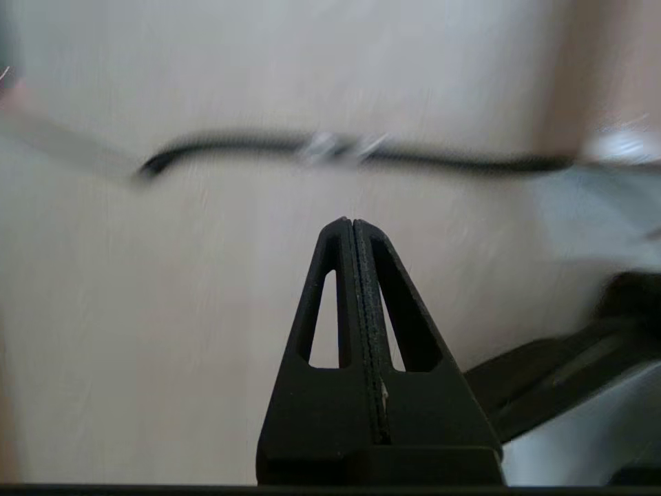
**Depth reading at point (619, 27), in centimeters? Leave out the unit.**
41.3

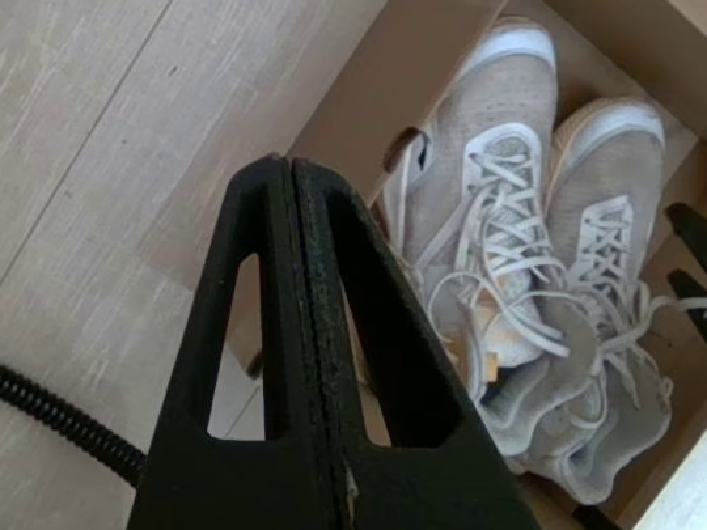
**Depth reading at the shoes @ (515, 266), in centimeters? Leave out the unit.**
56.9

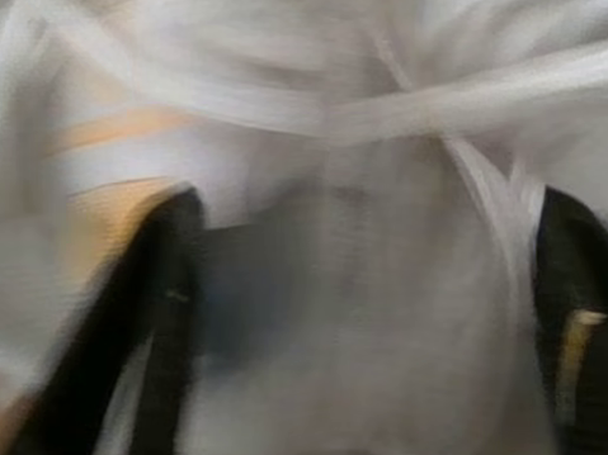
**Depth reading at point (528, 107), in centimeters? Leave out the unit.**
14.6

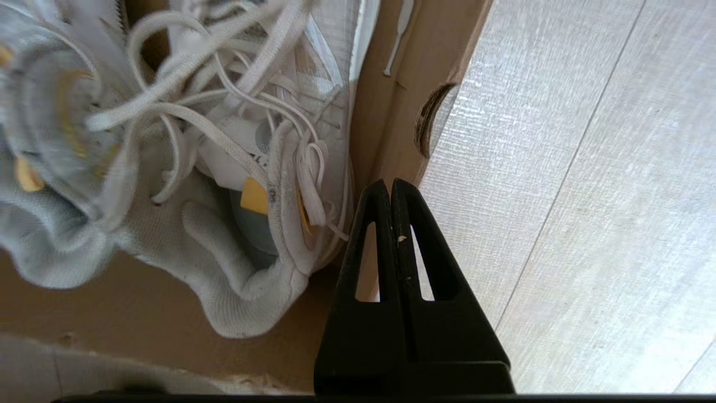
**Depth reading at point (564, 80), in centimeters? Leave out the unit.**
25.1

